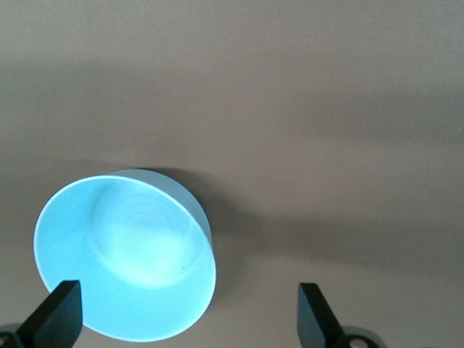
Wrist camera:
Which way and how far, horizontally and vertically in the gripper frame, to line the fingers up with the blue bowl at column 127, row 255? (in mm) 56mm to the left; 28mm down
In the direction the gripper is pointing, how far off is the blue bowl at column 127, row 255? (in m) 0.112m
